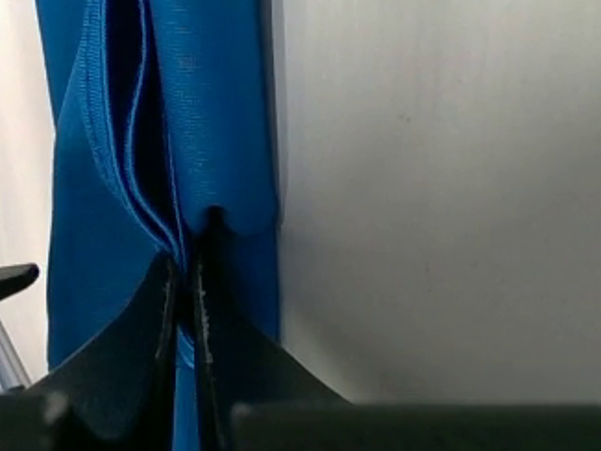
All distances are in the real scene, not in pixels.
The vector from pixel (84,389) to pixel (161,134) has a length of 6.6 centimeters.
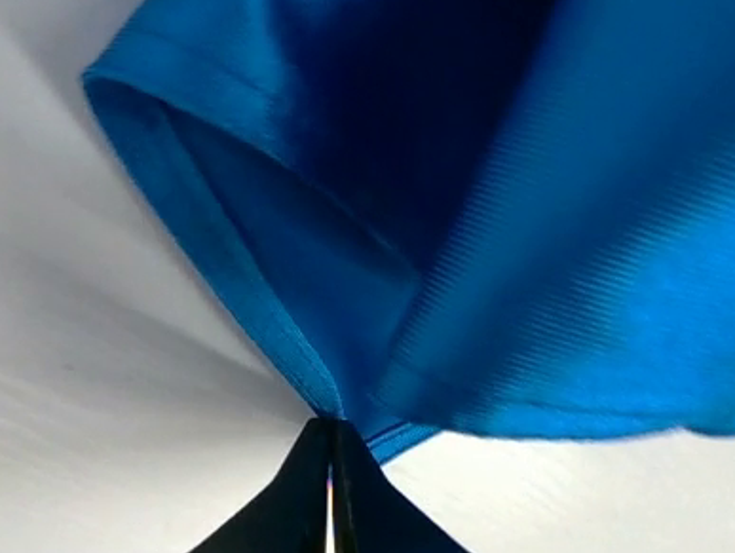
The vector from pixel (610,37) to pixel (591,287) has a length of 3.0 centimeters.
